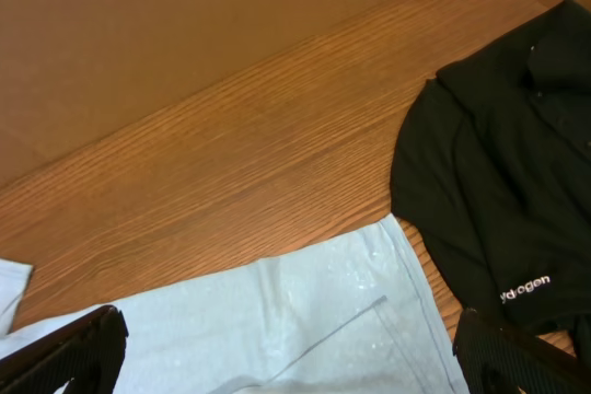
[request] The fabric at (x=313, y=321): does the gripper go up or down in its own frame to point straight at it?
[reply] down
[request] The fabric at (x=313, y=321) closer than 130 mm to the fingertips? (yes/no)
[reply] no
